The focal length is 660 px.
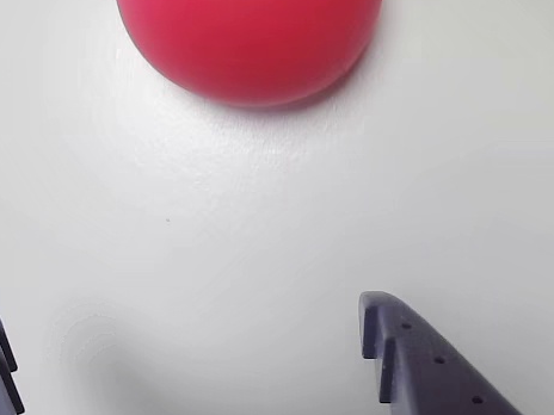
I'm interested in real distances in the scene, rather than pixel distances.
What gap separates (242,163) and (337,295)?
0.142ft

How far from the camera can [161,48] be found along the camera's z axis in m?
0.13

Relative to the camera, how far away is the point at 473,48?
0.17m

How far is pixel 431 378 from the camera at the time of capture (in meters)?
0.10

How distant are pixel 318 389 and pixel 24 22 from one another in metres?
0.14

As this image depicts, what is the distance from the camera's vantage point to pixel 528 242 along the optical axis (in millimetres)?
173

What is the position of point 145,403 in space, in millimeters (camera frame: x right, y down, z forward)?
(-39, 57, 178)

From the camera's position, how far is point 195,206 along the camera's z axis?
0.18 meters

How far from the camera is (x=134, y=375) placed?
17.7 centimetres

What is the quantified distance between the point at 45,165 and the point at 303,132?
7.4 cm

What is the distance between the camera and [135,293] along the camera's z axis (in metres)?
0.18

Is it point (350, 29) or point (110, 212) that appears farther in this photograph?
point (110, 212)

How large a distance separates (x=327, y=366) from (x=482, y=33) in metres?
0.10

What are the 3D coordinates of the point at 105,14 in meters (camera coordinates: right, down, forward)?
(-0.050, -0.055, 0.176)

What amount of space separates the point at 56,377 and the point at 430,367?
119 mm

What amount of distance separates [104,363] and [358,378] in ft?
0.24

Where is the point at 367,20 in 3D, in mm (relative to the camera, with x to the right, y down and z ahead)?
(19, -41, 138)

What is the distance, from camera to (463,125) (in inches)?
6.80

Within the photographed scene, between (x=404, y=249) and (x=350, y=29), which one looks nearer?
(x=350, y=29)

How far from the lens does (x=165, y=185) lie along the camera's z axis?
176 millimetres
